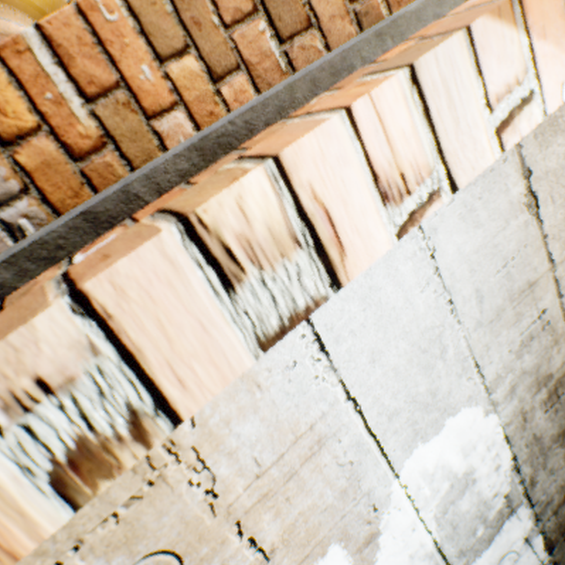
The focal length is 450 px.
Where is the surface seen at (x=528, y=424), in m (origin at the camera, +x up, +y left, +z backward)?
(-0.40, -0.72, -1.39)

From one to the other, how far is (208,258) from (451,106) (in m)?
0.36

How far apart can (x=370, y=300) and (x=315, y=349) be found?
0.16 m

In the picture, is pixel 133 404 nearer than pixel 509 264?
Yes

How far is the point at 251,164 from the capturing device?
464mm

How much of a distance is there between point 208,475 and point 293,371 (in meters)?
0.24

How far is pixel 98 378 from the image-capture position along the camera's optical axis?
0.43 m

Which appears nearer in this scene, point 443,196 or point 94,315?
point 94,315

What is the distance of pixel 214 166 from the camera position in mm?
678

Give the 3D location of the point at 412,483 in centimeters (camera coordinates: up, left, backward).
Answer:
(-49, -32, -119)

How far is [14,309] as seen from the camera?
0.43 metres

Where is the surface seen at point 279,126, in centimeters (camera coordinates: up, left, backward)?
(25, 0, -69)

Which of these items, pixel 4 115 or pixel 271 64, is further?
pixel 271 64

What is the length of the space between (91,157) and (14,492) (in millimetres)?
521

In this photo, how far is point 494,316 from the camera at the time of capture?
1.19 meters

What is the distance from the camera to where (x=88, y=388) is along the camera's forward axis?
42 cm

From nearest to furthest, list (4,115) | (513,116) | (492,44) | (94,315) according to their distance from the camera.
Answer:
(94,315)
(492,44)
(513,116)
(4,115)

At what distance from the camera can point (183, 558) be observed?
0.91 meters

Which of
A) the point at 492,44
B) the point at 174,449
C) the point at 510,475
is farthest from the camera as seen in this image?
the point at 510,475

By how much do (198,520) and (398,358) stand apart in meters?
0.52

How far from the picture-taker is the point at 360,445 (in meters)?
1.07

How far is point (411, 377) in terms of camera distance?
110 cm

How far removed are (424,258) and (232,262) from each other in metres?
0.67
